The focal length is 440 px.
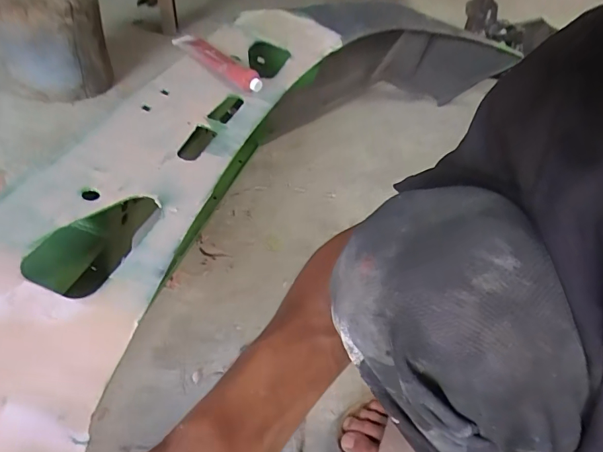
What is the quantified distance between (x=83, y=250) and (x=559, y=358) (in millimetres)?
527

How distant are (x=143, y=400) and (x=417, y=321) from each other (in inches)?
21.48

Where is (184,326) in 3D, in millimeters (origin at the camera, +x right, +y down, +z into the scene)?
(-191, 165, 720)

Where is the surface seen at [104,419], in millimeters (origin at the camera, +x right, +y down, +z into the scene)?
(-267, 262, 596)

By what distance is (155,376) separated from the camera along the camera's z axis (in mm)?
643

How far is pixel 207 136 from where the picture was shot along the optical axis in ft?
1.959

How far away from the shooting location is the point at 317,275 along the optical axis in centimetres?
33.1

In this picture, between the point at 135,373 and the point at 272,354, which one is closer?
the point at 272,354

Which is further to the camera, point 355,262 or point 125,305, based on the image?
point 125,305

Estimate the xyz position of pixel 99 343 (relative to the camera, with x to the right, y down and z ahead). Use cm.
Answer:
(-16.0, 9.3, 34.8)

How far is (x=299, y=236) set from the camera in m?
0.891

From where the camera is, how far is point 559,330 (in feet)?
0.682

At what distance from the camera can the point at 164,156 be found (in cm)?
52.5

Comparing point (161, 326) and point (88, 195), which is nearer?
point (88, 195)

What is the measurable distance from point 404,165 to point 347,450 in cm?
94.3

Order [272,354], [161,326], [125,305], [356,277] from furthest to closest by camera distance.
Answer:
[161,326] → [125,305] → [272,354] → [356,277]

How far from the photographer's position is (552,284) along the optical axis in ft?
0.667

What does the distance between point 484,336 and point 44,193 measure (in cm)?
42.3

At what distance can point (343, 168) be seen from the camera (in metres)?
1.178

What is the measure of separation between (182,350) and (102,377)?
1.188 feet

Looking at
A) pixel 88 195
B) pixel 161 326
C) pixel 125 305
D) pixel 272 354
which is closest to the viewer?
pixel 272 354

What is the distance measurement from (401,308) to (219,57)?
59.1 centimetres

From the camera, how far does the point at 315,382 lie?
0.891 feet
